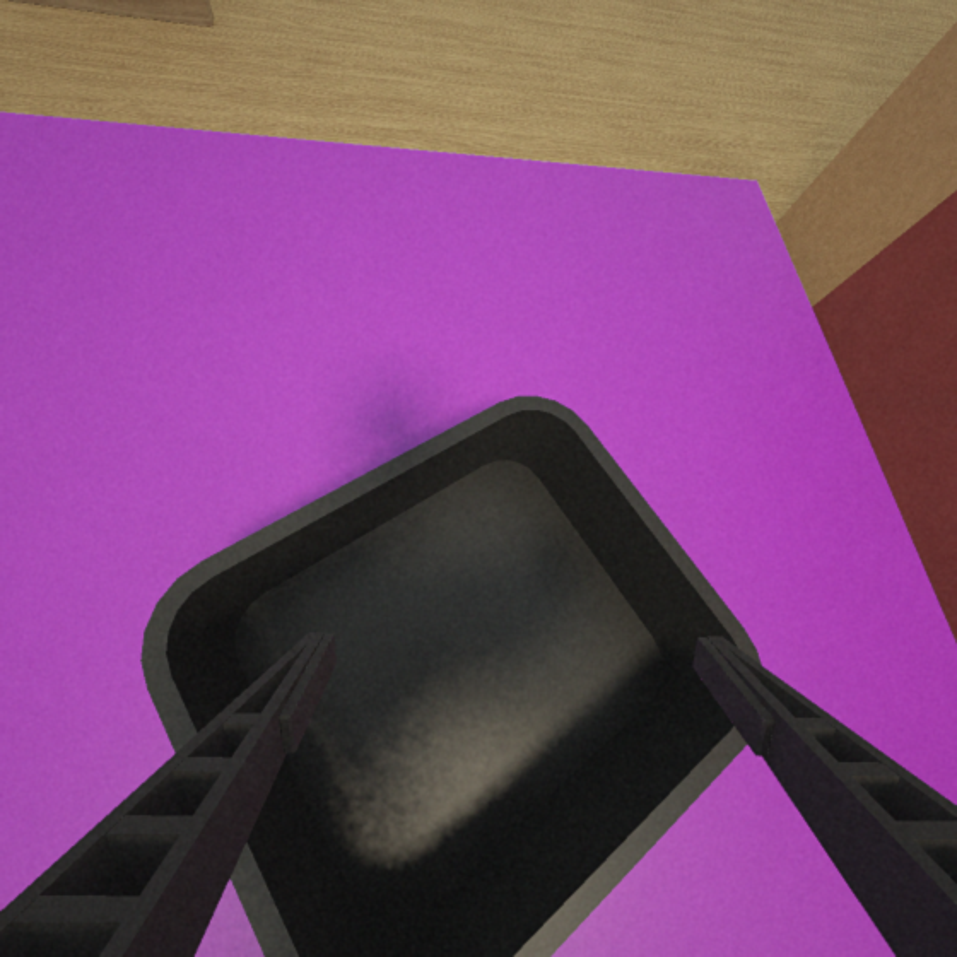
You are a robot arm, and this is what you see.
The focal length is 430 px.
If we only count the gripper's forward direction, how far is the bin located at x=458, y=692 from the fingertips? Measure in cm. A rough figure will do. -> 8 cm
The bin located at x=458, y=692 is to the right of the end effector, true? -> No
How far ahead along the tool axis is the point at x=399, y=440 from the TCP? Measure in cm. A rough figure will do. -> 15 cm
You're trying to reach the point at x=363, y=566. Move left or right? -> Left
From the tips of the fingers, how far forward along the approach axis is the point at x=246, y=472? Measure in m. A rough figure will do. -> 0.12 m
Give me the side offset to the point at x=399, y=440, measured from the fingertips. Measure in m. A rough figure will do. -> Left 0.05 m
